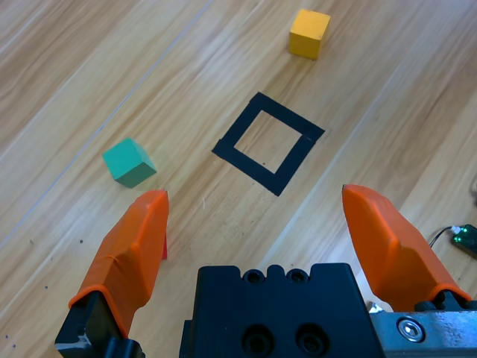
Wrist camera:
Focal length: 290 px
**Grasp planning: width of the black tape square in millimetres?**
101 mm

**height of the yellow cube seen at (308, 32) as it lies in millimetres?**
39 mm

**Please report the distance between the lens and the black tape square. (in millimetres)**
353 mm

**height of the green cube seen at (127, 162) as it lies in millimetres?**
40 mm

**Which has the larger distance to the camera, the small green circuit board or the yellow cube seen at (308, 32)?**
the yellow cube

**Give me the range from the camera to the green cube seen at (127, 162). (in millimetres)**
343 mm

